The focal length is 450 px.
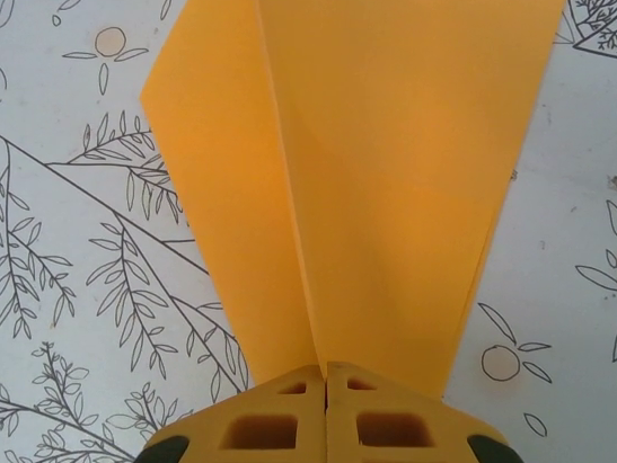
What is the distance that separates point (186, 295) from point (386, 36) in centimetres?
8.4

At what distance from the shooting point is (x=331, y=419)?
6.9 cm

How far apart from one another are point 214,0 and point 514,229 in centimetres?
10.2

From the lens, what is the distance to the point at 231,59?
119mm

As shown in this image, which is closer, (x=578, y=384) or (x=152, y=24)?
(x=578, y=384)

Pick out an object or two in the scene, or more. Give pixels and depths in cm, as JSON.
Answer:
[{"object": "paper plane", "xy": [379, 160], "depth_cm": 11.0}]

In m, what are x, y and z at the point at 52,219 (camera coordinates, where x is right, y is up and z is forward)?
(-0.067, 0.003, 0.117)

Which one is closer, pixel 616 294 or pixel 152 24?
pixel 616 294

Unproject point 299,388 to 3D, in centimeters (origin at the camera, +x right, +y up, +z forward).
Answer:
(-0.2, -2.9, 8.2)

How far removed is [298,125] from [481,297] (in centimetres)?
6.2

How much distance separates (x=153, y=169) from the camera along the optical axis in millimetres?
117

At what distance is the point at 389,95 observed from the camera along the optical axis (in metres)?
0.11

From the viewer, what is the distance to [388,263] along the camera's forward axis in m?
0.11

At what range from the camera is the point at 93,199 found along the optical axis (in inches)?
4.62

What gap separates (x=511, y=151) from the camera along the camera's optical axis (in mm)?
108

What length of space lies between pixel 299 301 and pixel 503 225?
0.05 m

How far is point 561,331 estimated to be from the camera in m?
0.10
